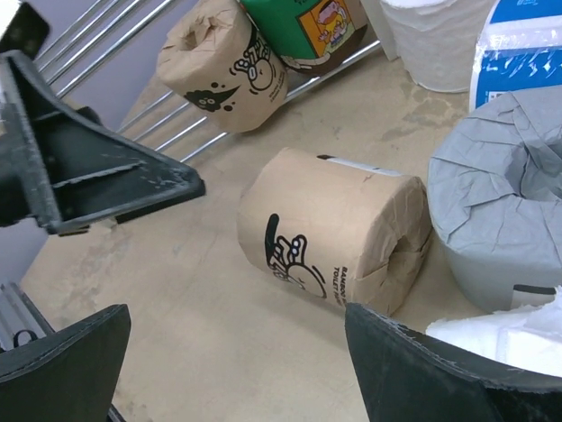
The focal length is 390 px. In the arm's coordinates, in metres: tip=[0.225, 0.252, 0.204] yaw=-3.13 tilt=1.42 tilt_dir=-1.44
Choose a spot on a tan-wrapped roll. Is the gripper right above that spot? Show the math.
Tan-wrapped roll: at (218, 65)
Going straight down, the gripper lands at: (395, 395)
Offset right in the picture ≈ -0.062 m
Offset up in the picture ≈ 0.288 m
Picture right, in the arm's axes = (cos(yaw), sin(yaw)) = (cos(-3.13), sin(-3.13)) = (-1.000, -0.012)
Picture up, in the arm's axes = (-sin(yaw), cos(yaw)) = (0.012, -1.000)
Move = offset right × picture right + offset up × picture up = -0.062 × (-1.000, -0.012) + 0.288 × (0.012, -1.000) = (0.065, -0.287) m
Target = tip + move = (0.225, 0.252) + (0.065, -0.287) = (0.290, -0.035) m
Length of the move = √(0.065² + (-0.287)²) = 0.294 m
Lined up (within 0.02 m)? 0.294 ≥ 0.02, so no
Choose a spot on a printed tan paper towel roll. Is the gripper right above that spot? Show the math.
Printed tan paper towel roll: at (335, 225)
Going straight down, the gripper lands at: (395, 395)
Offset right in the picture ≈ 0.013 m (measured parallel to the ground, though from here the point appears left of the landing spot)
Offset up in the picture ≈ 0.083 m
Picture right, in the arm's axes = (cos(yaw), sin(yaw)) = (cos(-3.13), sin(-3.13)) = (-1.000, -0.012)
Picture up, in the arm's axes = (-sin(yaw), cos(yaw)) = (0.012, -1.000)
Move = offset right × picture right + offset up × picture up = 0.013 × (-1.000, -0.012) + 0.083 × (0.012, -1.000) = (-0.012, -0.083) m
Target = tip + move = (0.225, 0.252) + (-0.012, -0.083) = (0.213, 0.169) m
Length of the move = √((-0.012)² + (-0.083)²) = 0.084 m
Lined up (within 0.02 m)? 0.084 ≥ 0.02, so no
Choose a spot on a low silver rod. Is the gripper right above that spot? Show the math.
Low silver rod: at (375, 45)
Going straight down, the gripper lands at: (395, 395)
Offset right in the picture ≈ 0.072 m (measured parallel to the ground, though from here the point appears left of the landing spot)
Offset up in the picture ≈ 0.324 m
Picture right, in the arm's axes = (cos(yaw), sin(yaw)) = (cos(-3.13), sin(-3.13)) = (-1.000, -0.012)
Picture up, in the arm's axes = (-sin(yaw), cos(yaw)) = (0.012, -1.000)
Move = offset right × picture right + offset up × picture up = 0.072 × (-1.000, -0.012) + 0.324 × (0.012, -1.000) = (-0.068, -0.325) m
Target = tip + move = (0.225, 0.252) + (-0.068, -0.325) = (0.157, -0.073) m
Length of the move = √((-0.068)² + (-0.325)²) = 0.332 m
Lined up (within 0.02 m)? 0.332 ≥ 0.02, so no
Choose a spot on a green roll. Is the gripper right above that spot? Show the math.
Green roll: at (311, 21)
Going straight down, the gripper lands at: (395, 395)
Offset right in the picture ≈ 0.031 m (measured parallel to the ground, though from here the point appears left of the landing spot)
Offset up in the picture ≈ 0.312 m
Picture right, in the arm's axes = (cos(yaw), sin(yaw)) = (cos(-3.13), sin(-3.13)) = (-1.000, -0.012)
Picture up, in the arm's axes = (-sin(yaw), cos(yaw)) = (0.012, -1.000)
Move = offset right × picture right + offset up × picture up = 0.031 × (-1.000, -0.012) + 0.312 × (0.012, -1.000) = (-0.027, -0.312) m
Target = tip + move = (0.225, 0.252) + (-0.027, -0.312) = (0.198, -0.060) m
Length of the move = √((-0.027)² + (-0.312)²) = 0.313 m
Lined up (within 0.02 m)? 0.313 ≥ 0.02, so no
